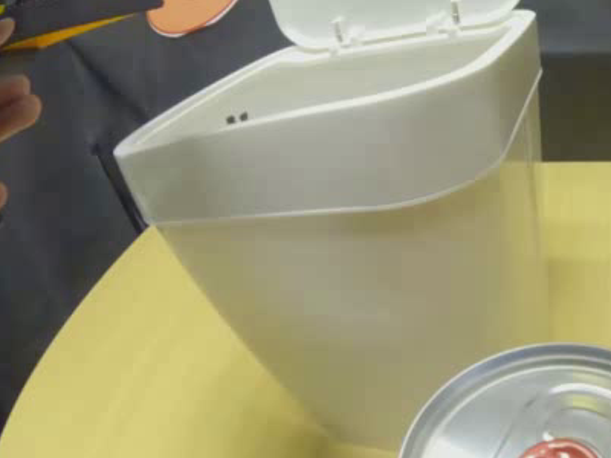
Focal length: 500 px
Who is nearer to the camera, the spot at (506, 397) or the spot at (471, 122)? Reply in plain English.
The spot at (506, 397) is closer.

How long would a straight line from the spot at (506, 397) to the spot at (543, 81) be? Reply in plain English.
Approximately 0.57 m.

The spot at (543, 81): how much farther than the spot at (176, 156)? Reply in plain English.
Roughly 0.34 m.

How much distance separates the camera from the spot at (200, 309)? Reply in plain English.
That's 0.63 m.

